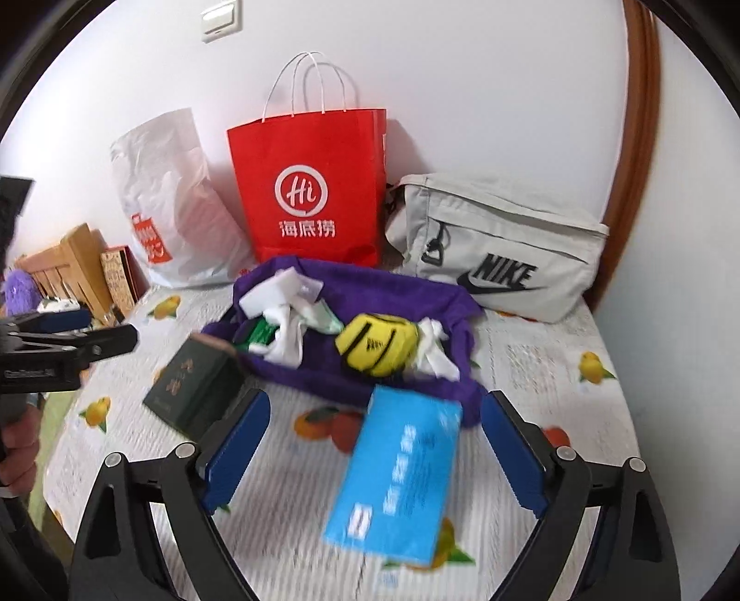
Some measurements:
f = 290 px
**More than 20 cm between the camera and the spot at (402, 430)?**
Yes.

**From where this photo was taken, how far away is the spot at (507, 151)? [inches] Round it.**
Approximately 17 in.

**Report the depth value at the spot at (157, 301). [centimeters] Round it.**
Depth: 45 cm.

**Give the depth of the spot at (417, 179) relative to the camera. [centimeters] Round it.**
Somewhere near 37 cm.

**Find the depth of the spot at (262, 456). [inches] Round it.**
It's about 11 in away.

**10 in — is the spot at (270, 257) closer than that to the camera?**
No.

